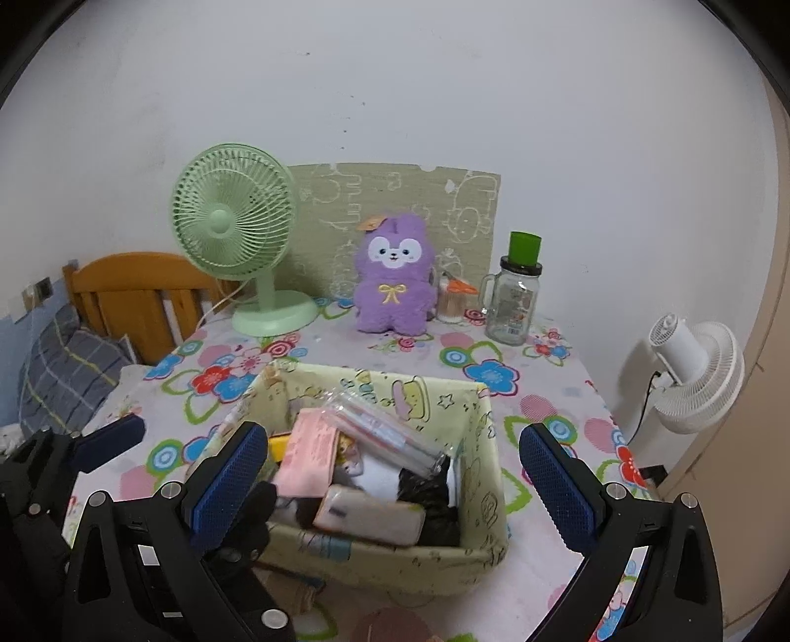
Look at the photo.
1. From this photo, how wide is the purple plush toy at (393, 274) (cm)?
Something like 13 centimeters.
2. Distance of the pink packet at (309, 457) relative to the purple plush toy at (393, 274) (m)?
Close to 0.35 meters.
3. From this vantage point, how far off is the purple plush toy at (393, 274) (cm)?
It's about 49 centimeters away.
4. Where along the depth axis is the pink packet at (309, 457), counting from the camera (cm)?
Approximately 21 centimeters.
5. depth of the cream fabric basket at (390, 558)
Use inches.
I'd estimate 5 inches.
